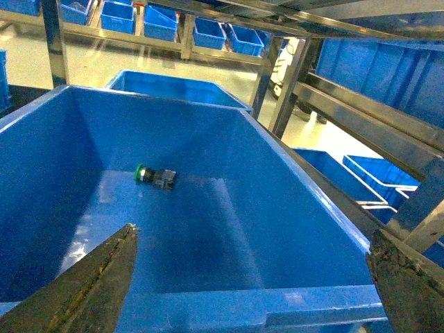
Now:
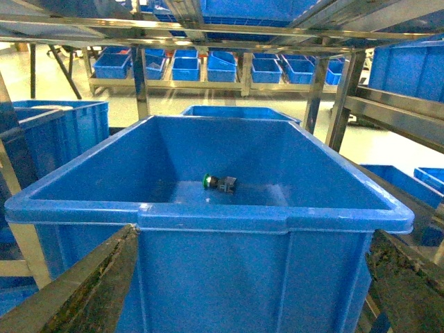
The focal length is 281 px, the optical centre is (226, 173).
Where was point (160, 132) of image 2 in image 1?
[80, 110]
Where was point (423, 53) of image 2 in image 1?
[374, 49]
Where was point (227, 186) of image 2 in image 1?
[165, 182]
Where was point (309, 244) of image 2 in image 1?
out of view
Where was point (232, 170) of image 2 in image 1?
[171, 160]
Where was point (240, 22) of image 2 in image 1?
out of view
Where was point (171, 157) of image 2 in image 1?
[94, 140]
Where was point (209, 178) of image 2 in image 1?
[142, 171]
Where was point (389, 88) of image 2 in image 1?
[336, 78]
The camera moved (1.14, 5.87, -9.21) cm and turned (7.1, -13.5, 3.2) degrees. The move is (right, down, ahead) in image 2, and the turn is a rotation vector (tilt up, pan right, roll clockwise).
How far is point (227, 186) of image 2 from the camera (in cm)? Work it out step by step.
Match in image 1: (165, 182)
Lens distortion: small
With the camera's turn undone = (165, 182) rotated by (-7.1, 13.5, -3.2) degrees = (233, 218)
Disparity in y = 218 − 186 = 32 px
Pixels from centre = 218 − 173 = 45 px
Depth = (focal length × move down − pixels from centre × move ahead) / disparity = (281 × 5.87 − 45 × (-9.21)) / 32 = (1649.47 − (-414.45)) / 32 = 2063.92 / 32 = 64.5 cm
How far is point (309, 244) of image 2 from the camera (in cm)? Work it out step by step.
Match in image 1: out of view, so can't triangulate
Depth by eye ≈ 24.2 cm
